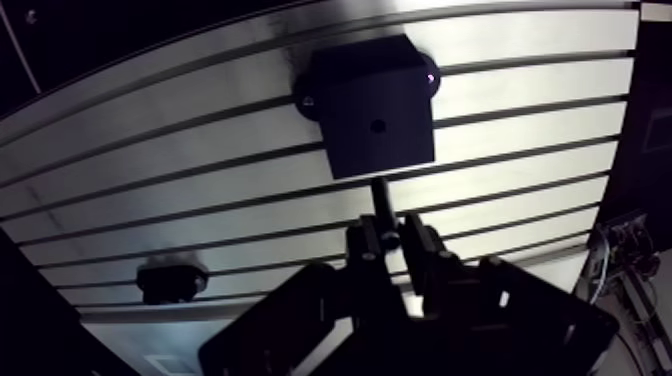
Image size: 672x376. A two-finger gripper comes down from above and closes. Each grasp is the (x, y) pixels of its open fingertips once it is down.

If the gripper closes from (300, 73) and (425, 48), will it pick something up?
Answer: Yes

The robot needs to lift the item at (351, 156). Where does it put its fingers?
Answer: [[310, 114], [431, 82]]

